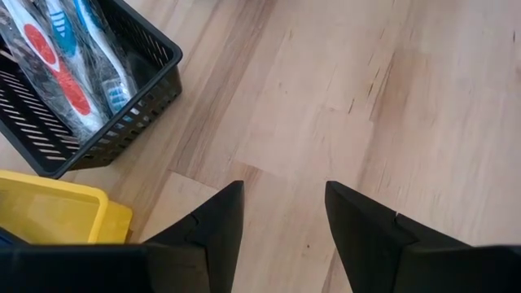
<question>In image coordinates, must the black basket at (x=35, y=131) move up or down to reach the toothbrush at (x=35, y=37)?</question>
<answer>up</answer>
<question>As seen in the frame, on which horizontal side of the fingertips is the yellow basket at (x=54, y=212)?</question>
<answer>left</answer>
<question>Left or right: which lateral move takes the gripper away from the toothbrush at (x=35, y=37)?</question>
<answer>right</answer>
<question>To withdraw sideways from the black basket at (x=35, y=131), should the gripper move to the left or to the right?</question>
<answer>right</answer>
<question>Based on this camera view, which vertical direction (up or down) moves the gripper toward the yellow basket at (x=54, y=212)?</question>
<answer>down</answer>
